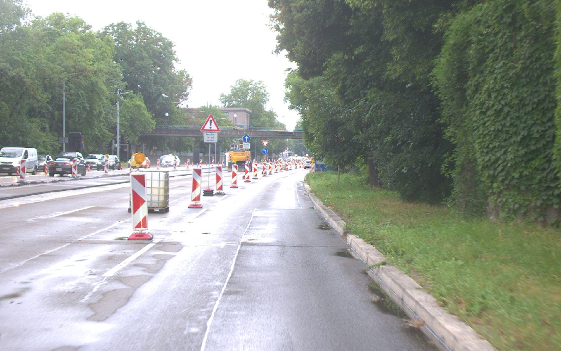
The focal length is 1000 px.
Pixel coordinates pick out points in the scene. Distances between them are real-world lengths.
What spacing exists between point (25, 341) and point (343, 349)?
2.62 metres

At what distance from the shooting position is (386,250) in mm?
15082

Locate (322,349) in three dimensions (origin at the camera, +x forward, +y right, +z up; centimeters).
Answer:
(790, 34, -139)

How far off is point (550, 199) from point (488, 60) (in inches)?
122

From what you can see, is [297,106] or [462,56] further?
[297,106]

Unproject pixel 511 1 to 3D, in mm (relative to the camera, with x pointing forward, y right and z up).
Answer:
(18407, 4273, 3119)

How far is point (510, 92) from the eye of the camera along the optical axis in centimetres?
1844

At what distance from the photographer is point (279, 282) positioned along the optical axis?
12424 millimetres

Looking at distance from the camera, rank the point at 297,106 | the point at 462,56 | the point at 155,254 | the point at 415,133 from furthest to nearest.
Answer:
the point at 297,106, the point at 415,133, the point at 462,56, the point at 155,254

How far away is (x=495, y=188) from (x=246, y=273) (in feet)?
25.9

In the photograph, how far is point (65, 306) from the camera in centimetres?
1013

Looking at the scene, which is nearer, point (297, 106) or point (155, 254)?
point (155, 254)

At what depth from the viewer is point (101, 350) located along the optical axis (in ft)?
25.9

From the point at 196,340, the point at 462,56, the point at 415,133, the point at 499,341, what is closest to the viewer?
the point at 499,341

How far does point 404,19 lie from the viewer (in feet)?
74.2

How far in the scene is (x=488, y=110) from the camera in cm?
1917

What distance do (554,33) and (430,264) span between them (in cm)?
735

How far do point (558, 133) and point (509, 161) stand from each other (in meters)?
1.31

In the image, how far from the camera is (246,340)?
330 inches

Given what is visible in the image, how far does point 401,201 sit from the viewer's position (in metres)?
27.2

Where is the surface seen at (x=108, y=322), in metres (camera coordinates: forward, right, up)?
(9.12, -1.55, -1.36)

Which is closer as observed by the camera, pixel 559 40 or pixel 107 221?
pixel 559 40

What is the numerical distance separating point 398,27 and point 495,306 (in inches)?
679
